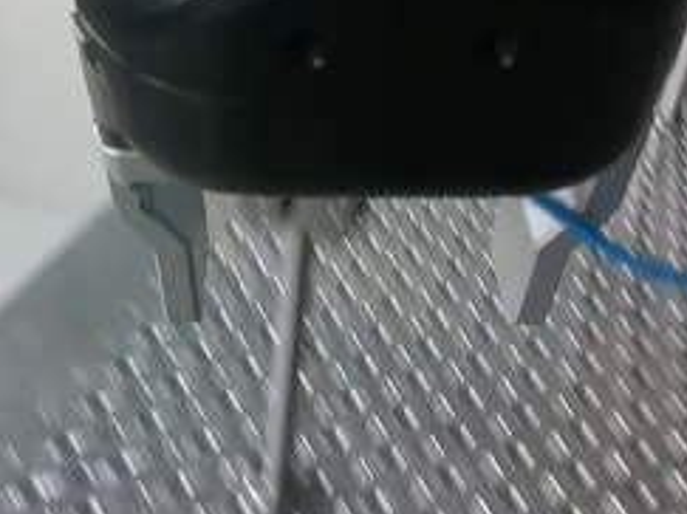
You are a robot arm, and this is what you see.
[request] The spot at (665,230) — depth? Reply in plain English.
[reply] The camera sees the spot at (665,230) at a depth of 17.3 inches.
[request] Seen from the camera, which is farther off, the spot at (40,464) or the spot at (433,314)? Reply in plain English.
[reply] From the camera's viewpoint, the farther of the spot at (40,464) and the spot at (433,314) is the spot at (433,314).
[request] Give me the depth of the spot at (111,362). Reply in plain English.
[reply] Along the camera's viewing axis, the spot at (111,362) is 12.3 inches out.
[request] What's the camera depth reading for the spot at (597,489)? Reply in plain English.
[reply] The depth of the spot at (597,489) is 11.6 inches.
